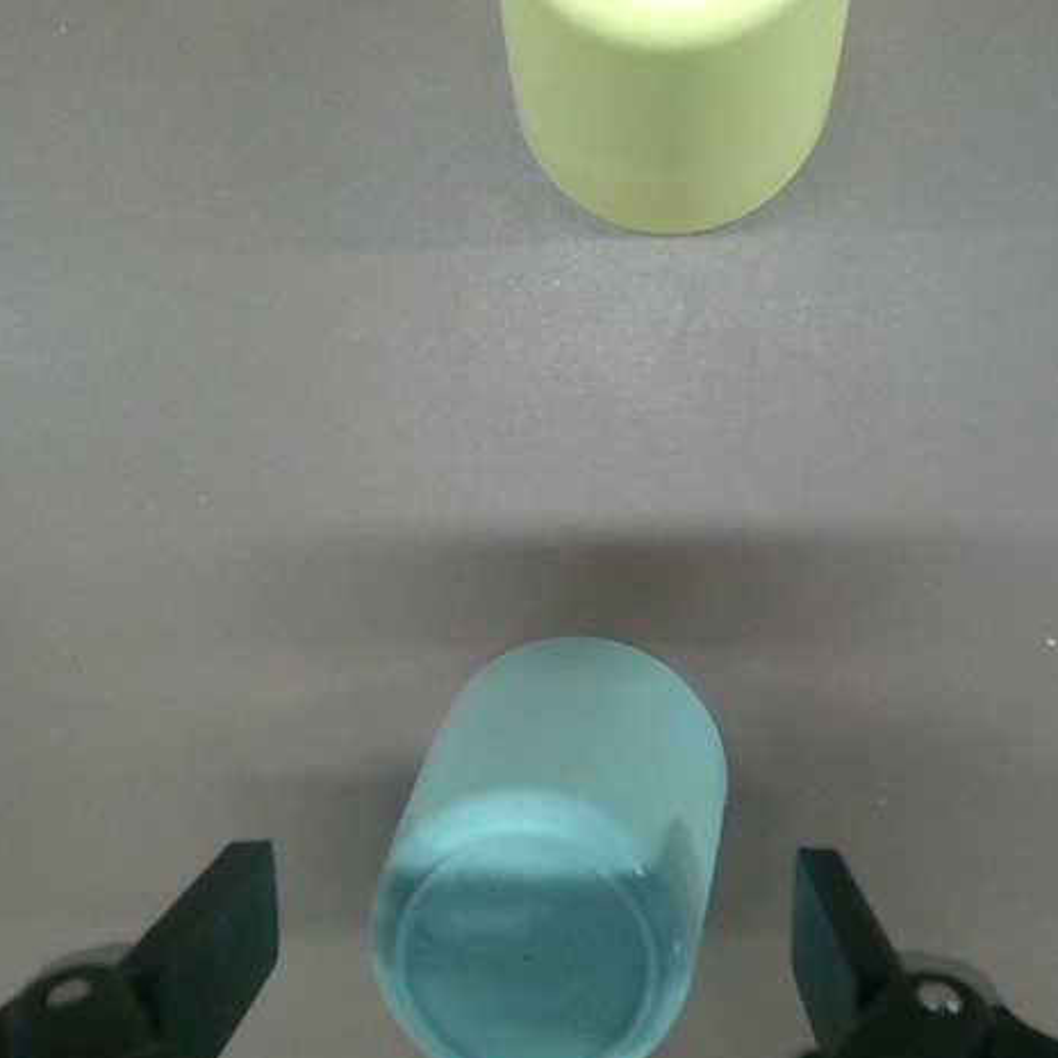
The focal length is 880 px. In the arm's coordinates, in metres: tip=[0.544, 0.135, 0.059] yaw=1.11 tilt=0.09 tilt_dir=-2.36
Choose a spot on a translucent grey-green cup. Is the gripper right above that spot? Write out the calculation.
Translucent grey-green cup: at (551, 881)
Spot straight below the gripper: (543, 870)
Offset right in the image ≈ 0.005 m
Offset up in the image ≈ 0.008 m
Image right, in the arm's axes = (cos(yaw), sin(yaw)) = (cos(1.11), sin(1.11)) = (0.445, 0.896)
Image up, in the arm's axes = (-sin(yaw), cos(yaw)) = (-0.896, 0.445)
Move = offset right * image right + offset up * image up = 0.005 * (0.445, 0.896) + 0.008 * (-0.896, 0.445) = (-0.005, 0.008) m
New position = tip + move = (0.544, 0.135) + (-0.005, 0.008) = (0.539, 0.143) m
Distance to move = sqrt((-0.005)^2 + 0.008^2) = 0.009 m
Lined up (within 0.02 m)? 0.009 < 0.02, so yes
